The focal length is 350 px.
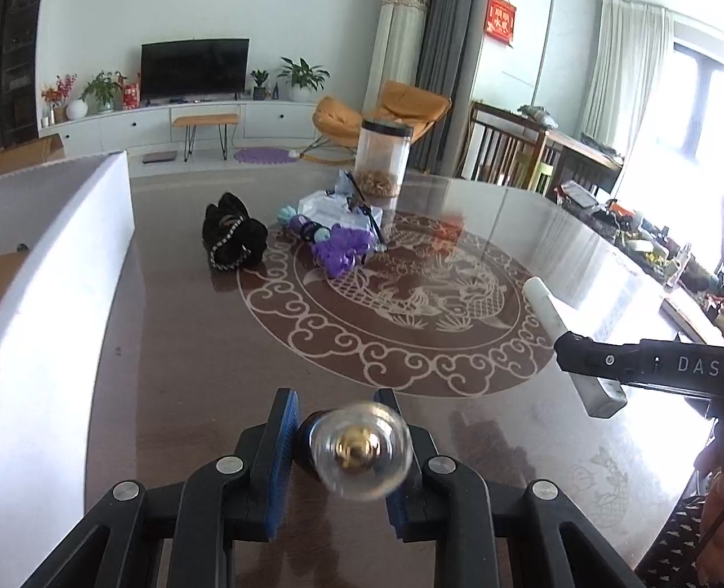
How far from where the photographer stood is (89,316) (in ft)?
0.581

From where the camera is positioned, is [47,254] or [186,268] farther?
[186,268]

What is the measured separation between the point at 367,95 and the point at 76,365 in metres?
3.081

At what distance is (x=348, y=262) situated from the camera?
1.040 feet

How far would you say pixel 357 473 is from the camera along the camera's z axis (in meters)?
0.069

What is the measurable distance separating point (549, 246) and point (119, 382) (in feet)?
1.987

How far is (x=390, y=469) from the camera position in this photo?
0.232ft

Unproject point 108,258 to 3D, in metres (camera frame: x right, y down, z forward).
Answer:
(-0.206, -0.033, 0.229)

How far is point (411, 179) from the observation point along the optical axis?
0.653 m

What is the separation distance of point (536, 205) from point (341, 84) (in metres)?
2.582

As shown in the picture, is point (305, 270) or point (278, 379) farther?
point (305, 270)

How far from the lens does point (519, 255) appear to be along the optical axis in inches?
18.16

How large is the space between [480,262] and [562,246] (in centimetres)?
26.6

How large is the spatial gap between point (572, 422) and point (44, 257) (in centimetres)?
35.9

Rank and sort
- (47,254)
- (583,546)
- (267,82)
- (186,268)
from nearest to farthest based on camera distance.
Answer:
(583,546) → (47,254) → (186,268) → (267,82)

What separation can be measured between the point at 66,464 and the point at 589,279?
0.629 meters

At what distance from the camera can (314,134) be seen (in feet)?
8.819

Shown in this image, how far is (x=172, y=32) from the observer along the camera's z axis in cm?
185.7

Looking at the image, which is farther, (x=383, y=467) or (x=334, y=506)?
(x=334, y=506)

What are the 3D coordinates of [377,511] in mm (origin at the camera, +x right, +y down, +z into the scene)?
(10, 112, 155)

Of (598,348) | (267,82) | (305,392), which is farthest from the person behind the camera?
(267,82)

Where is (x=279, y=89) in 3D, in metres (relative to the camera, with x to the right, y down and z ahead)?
(-0.655, -1.739, 2.508)

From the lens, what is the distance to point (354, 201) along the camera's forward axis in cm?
35.6
